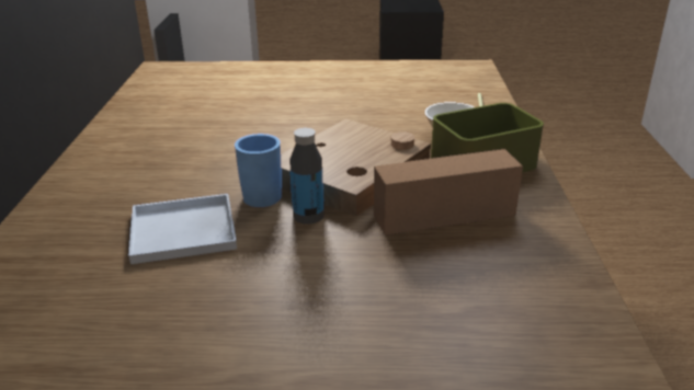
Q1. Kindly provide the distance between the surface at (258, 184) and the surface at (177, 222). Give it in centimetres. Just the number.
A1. 13

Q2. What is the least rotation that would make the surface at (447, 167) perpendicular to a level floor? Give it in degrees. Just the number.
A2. 90

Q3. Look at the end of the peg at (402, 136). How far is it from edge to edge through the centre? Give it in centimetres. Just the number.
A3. 4

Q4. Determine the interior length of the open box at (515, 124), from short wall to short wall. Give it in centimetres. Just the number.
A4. 15

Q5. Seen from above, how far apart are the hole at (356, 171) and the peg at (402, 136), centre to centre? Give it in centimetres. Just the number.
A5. 12

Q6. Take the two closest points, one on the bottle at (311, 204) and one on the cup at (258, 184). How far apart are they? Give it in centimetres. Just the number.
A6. 4

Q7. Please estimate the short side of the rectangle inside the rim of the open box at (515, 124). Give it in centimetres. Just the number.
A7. 11

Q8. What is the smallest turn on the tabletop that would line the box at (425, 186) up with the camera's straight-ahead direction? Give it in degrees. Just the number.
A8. 76

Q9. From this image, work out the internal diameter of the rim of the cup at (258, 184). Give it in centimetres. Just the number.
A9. 6

